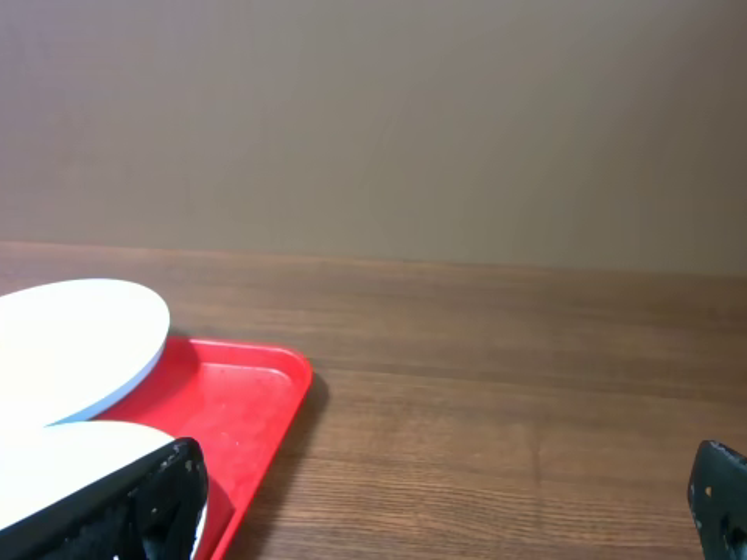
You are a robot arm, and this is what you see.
What's the forward offset of the tray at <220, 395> from the fingertips along the tool axis, in cm? Number only.

23.8

sideways offset the tray vs gripper
I need it in cm. Number only. Count right as positive.

-17.5

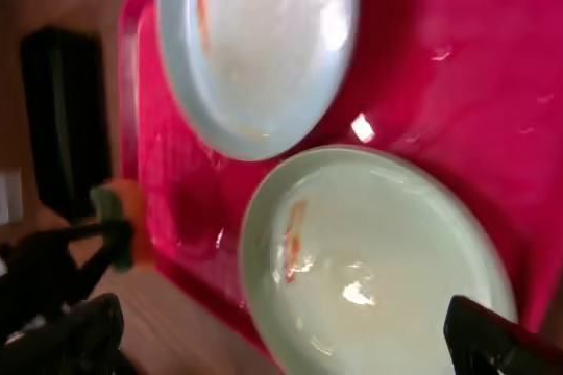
What's the forward offset of the tray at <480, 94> from the fingertips along the tool axis, in cm? Number only.

9.7

sideways offset the smeared plate at <347, 298> vs gripper
I need it in cm. Number only. Positive means right.

+4.4

